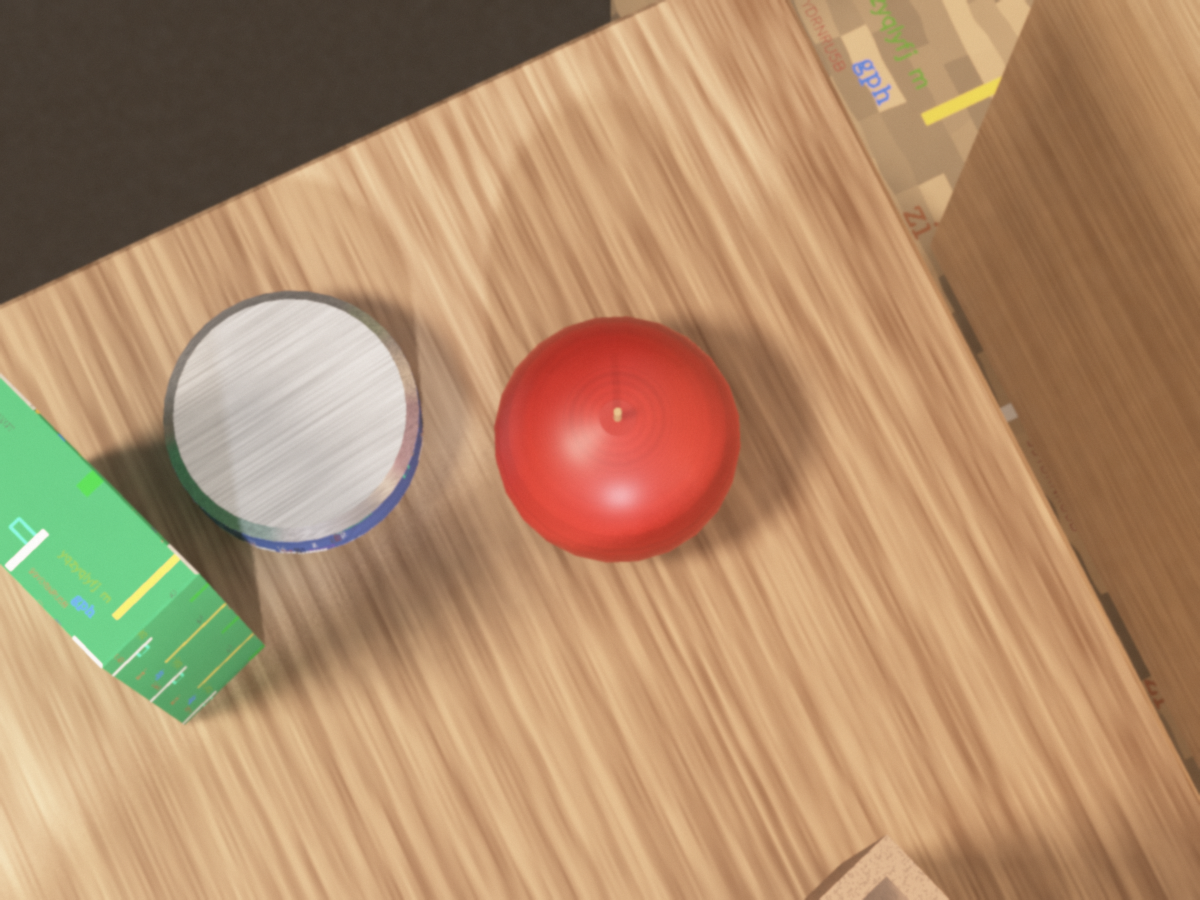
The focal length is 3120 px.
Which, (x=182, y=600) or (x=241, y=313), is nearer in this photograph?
(x=182, y=600)

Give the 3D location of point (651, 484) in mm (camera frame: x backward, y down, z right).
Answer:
(-993, 11, 16)

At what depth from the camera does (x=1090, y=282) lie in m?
1.520

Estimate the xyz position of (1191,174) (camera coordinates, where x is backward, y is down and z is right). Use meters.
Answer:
(-1.285, -0.113, 0.244)

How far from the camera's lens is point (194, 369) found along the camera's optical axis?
3.393 feet

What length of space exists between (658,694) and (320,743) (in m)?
0.115

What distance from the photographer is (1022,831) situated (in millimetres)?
1042

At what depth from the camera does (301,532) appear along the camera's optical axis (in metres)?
1.026

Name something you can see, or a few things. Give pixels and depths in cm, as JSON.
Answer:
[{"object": "box", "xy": [110, 571], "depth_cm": 87.9}]

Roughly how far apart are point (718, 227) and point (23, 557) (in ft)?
0.997

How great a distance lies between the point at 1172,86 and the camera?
4.122ft

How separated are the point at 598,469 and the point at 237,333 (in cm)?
13.6

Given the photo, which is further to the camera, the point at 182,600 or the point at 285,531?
the point at 285,531

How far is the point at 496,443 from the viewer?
3.345 feet

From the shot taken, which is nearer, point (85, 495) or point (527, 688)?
point (85, 495)

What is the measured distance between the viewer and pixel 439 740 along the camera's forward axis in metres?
1.047

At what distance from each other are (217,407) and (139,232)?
1.823ft

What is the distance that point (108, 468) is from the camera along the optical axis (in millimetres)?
1064
